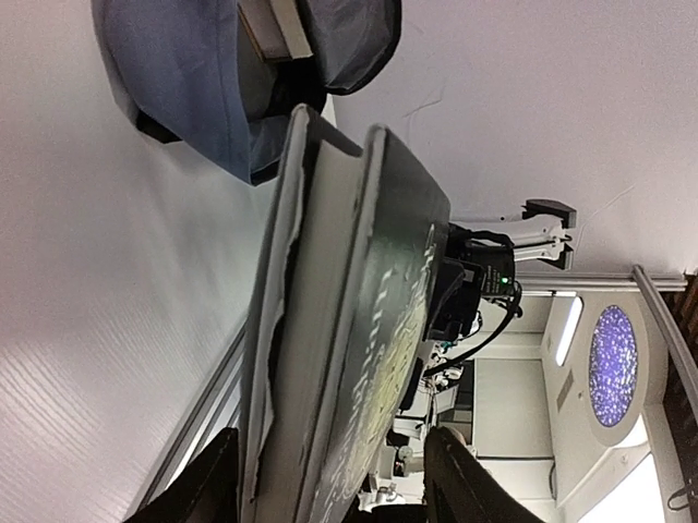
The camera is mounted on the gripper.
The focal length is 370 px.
Q: Which has the lower depth value, the spot at pixel column 599, row 251 or the spot at pixel column 227, row 147?
A: Of the two, the spot at pixel column 599, row 251 and the spot at pixel column 227, row 147, the one nearest the camera is the spot at pixel column 227, row 147.
Q: which of the spot at pixel column 295, row 459 and the spot at pixel column 546, row 147 does the camera see from farther away
A: Of the spot at pixel column 295, row 459 and the spot at pixel column 546, row 147, the more distant from the viewpoint is the spot at pixel column 546, row 147.
Q: How do the spot at pixel column 317, row 393 and the spot at pixel column 480, row 52 compare, which is closer to the camera?
A: Between the spot at pixel column 317, row 393 and the spot at pixel column 480, row 52, the one closer to the camera is the spot at pixel column 317, row 393.
Q: Is the gap between the camera and the spot at pixel column 255, row 421 smaller than 30 millimeters?
A: No
Q: In three-dimensional space, how far apart are the spot at pixel column 546, row 147 and the spot at pixel column 227, row 147 (millimeters)? No need to be exact.
A: A string stretched from the spot at pixel column 546, row 147 to the spot at pixel column 227, row 147 would measure 663 millimeters.
